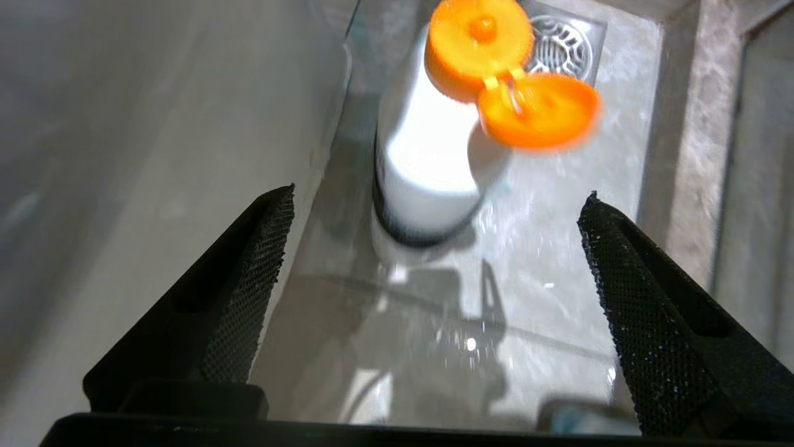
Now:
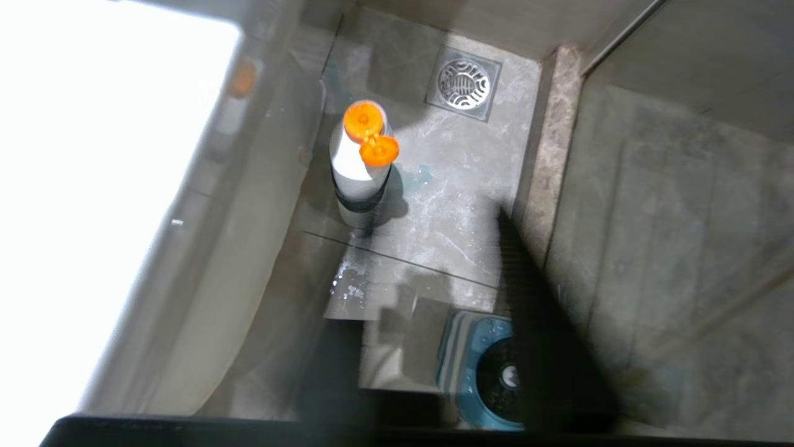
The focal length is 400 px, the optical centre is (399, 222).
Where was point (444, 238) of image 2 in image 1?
[531, 282]
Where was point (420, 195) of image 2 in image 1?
[493, 216]
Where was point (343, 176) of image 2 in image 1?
[406, 183]
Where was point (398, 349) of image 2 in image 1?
out of view
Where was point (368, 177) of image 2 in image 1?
[468, 183]
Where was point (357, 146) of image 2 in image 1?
[460, 106]
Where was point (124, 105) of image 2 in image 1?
out of view
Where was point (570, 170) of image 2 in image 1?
[735, 179]
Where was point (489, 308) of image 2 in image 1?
[604, 396]
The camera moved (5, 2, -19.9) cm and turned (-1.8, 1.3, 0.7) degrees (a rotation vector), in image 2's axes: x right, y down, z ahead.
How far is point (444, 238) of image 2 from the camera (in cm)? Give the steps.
Same point in image 1: (531, 282)
Lens distortion: small
Corrected for the turn = (531, 282) rotated by (1.8, -1.3, -0.7) degrees = (521, 267)
Shift in x = 521 − 444 = 77 px
Pixels from centre = 521 − 399 = 122 px
Depth = (focal length × move right − pixels from centre × move ahead) ÷ shift = (400 × 5 − 122 × (-19.9)) ÷ 77 = (2000 − (-2427.8)) ÷ 77 = 4427.8 ÷ 77 = 57.5 cm
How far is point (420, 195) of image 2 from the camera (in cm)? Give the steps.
Same point in image 1: (493, 216)
Lens distortion: small
Corrected for the turn = (493, 216) rotated by (1.8, -1.3, -0.7) degrees = (483, 202)
Shift in x = 483 − 420 = 63 px
Pixels from centre = 483 − 399 = 84 px
Depth = (focal length × move right − pixels from centre × move ahead) ÷ shift = (400 × 5 − 84 × (-19.9)) ÷ 63 = (2000 − (-1671.6)) ÷ 63 = 3671.6 ÷ 63 = 58.3 cm
